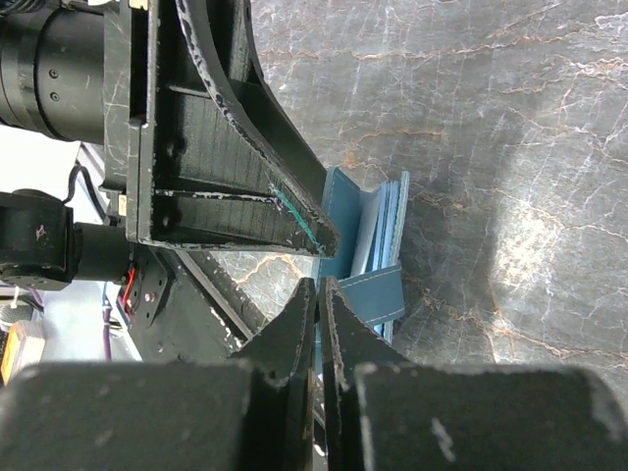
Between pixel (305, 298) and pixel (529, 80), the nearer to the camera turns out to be pixel (305, 298).
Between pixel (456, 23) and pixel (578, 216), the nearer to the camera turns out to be pixel (578, 216).
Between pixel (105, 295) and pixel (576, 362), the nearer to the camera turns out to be pixel (576, 362).
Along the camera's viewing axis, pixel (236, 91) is 6 inches out.
